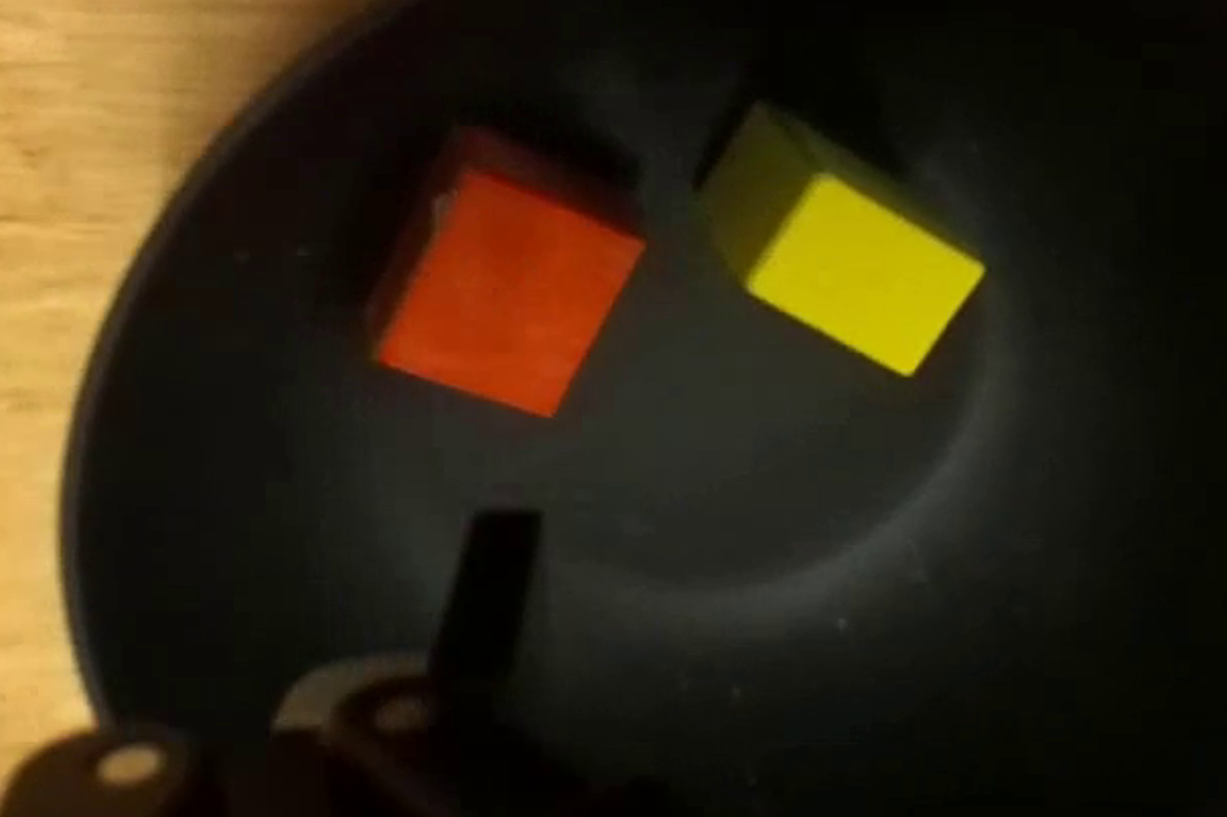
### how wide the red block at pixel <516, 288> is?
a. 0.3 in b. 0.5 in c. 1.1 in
c. 1.1 in

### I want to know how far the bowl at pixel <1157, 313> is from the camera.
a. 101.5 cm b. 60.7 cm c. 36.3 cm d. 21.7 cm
d. 21.7 cm

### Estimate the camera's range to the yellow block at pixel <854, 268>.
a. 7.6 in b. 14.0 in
a. 7.6 in

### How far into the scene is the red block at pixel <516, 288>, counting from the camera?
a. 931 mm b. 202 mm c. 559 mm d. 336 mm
b. 202 mm

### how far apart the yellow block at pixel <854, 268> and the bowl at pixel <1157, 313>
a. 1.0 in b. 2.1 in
b. 2.1 in

